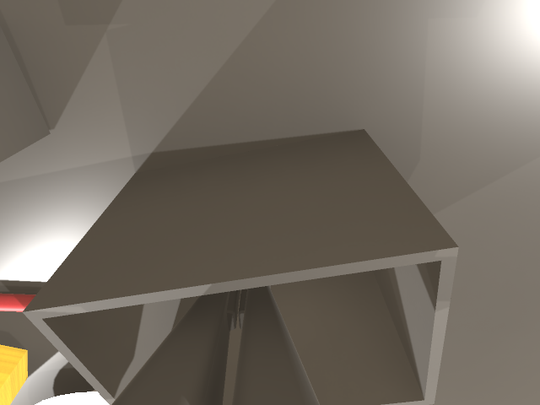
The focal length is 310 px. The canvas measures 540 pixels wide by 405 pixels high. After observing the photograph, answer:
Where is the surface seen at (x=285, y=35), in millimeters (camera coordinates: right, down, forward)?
(5, -57, 107)

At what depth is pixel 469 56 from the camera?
110mm

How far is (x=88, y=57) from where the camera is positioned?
11.0cm

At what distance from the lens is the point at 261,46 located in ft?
0.356

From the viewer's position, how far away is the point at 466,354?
20.6cm

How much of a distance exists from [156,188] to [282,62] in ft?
0.213

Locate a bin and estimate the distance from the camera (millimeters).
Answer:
[261, 243], 76 millimeters

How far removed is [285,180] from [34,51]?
3.91 inches

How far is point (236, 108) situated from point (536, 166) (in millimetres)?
129

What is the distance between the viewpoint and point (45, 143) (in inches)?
4.99

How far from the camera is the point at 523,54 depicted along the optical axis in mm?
110

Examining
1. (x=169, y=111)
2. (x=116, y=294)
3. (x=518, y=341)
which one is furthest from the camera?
(x=518, y=341)

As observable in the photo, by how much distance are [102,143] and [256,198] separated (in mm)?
75

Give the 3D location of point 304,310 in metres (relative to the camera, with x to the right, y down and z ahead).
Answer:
(0.014, 0.045, 0.130)

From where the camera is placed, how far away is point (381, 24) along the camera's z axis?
105mm

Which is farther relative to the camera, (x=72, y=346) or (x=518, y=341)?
(x=518, y=341)

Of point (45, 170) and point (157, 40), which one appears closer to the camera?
point (157, 40)

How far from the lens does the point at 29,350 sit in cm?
20.1
